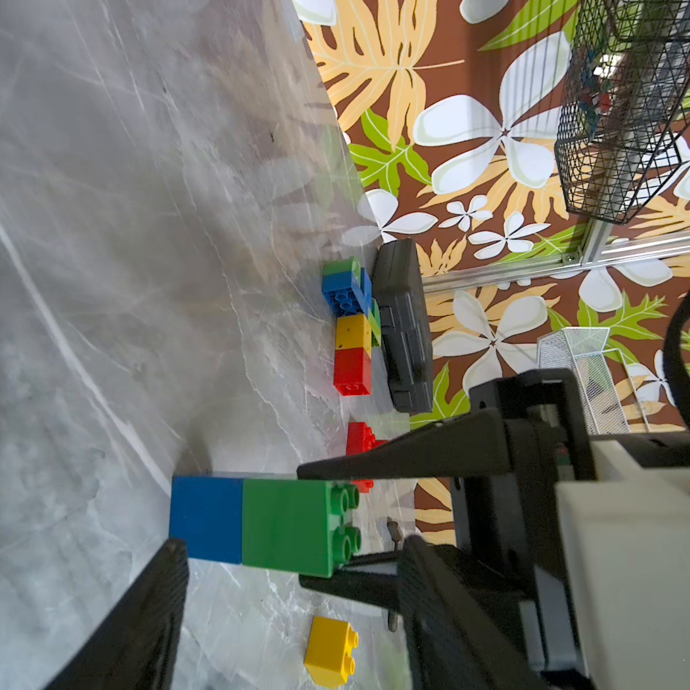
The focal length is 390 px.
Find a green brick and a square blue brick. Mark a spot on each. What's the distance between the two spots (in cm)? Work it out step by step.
Green brick: at (301, 535), depth: about 14.7 cm
Square blue brick: at (205, 504), depth: about 16.9 cm
Gap in the image plane: about 4.1 cm
Depth gap = 16.9 - 14.7 = 2.2 cm
Straight-line distance = sqrt(gap in the image plane^2 + depth gap^2) = sqrt(4.1^2 + 2.2^2) = 4.7 cm
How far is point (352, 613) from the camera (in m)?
0.384
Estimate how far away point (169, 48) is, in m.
0.211
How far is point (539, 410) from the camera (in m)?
0.141
